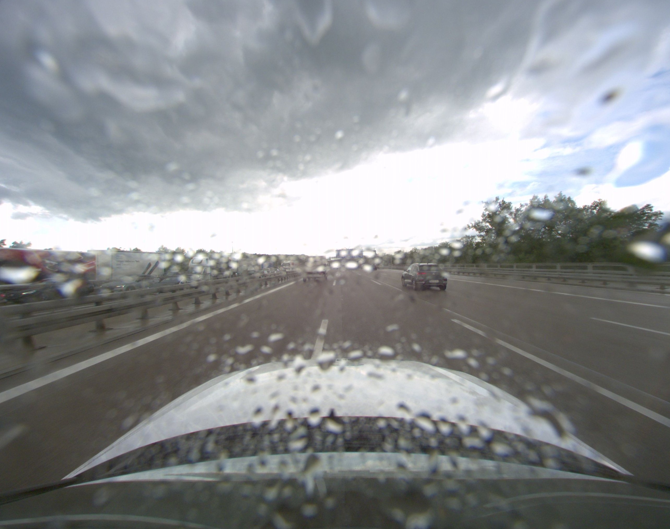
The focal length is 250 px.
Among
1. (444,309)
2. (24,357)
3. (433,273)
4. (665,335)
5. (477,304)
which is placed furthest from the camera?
(433,273)

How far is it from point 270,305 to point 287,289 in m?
5.50

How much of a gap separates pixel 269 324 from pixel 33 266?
25.3 m

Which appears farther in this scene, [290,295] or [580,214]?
[580,214]

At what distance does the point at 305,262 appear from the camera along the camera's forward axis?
2230 centimetres

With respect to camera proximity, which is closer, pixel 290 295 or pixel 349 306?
pixel 349 306

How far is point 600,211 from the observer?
1435 inches

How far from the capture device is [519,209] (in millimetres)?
42946

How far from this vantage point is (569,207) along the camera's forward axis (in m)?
38.4

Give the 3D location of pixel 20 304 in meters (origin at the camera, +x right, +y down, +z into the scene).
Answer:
(-5.41, 0.69, 4.44)

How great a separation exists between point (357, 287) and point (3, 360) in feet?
46.0

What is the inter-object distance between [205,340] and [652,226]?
201 ft

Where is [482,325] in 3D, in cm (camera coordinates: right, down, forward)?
(352, 145, 600)

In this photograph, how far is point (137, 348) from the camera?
15.8 ft

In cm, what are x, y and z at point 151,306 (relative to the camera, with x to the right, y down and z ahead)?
(-518, 118, 721)

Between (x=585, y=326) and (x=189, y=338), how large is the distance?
8838 millimetres

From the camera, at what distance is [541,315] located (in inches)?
271

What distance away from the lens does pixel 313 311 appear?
8148mm

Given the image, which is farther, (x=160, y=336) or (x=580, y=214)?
(x=580, y=214)

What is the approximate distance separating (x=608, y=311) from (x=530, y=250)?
40.7 meters

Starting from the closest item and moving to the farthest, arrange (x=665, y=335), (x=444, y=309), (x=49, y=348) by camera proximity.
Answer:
(x=49, y=348), (x=665, y=335), (x=444, y=309)

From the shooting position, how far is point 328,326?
6188 mm

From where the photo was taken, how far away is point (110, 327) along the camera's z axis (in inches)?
242
